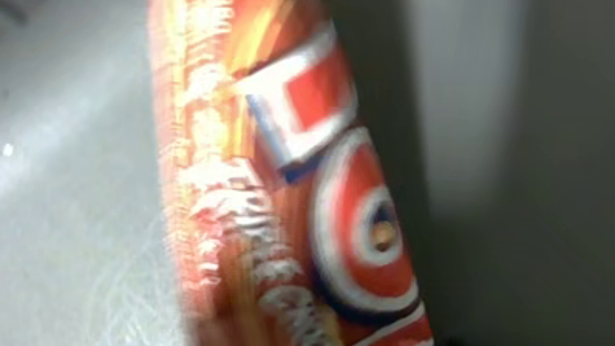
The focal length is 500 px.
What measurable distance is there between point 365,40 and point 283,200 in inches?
1.94

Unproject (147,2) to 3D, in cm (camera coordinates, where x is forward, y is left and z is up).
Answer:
(10.4, 3.2, 3.5)

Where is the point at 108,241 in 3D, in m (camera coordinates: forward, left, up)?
(0.104, 0.040, -0.014)

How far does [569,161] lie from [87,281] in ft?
0.328

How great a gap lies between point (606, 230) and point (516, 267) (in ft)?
0.062

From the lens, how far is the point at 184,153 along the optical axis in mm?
73

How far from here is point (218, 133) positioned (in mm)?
70

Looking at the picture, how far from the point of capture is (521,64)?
0.098m

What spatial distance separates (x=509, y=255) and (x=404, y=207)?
0.023 meters

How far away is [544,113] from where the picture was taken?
0.097 m

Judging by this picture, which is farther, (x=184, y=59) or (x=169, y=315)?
(x=169, y=315)

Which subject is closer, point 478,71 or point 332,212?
point 332,212

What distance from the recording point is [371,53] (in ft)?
0.339

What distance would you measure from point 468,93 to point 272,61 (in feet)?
0.153

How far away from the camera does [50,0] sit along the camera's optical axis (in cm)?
9.8

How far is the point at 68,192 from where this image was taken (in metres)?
0.106

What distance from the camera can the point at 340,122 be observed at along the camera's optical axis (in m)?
0.072

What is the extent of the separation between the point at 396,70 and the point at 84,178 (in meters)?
0.068

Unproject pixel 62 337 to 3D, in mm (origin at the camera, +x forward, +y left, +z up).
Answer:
(104, 50, -34)

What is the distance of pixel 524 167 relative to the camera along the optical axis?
0.097 m
